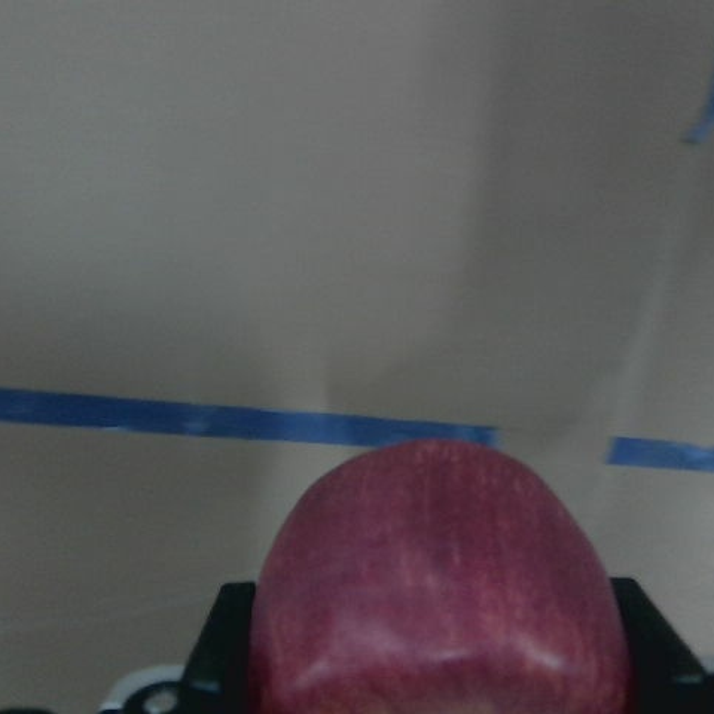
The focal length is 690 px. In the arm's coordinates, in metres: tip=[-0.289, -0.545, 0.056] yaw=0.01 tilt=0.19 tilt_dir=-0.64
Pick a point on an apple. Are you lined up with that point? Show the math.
Apple: at (432, 583)
Where the gripper would land: (424, 607)
Error right in the image ≈ -0.003 m
Error up in the image ≈ 0.018 m
Image right, in the arm's axes = (cos(yaw), sin(yaw)) = (cos(0.01), sin(0.01)) = (1.000, 0.010)
Image up, in the arm's axes = (-sin(yaw), cos(yaw)) = (-0.010, 1.000)
Move = error right · image right + error up · image up = -0.003 · (1.000, 0.010) + 0.018 · (-0.010, 1.000) = (-0.003, 0.018) m
Goal = tip + move = (-0.289, -0.545) + (-0.003, 0.018) = (-0.292, -0.527) m
Length of the move = √((-0.003)² + 0.018²) = 0.018 m
Lined up (within 0.02 m)? 0.018 < 0.02, so yes
